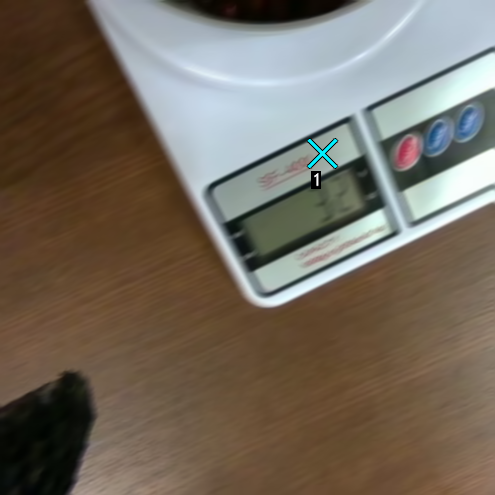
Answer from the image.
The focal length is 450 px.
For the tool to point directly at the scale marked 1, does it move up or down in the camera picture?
Up

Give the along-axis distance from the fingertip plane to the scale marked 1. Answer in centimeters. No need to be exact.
11cm

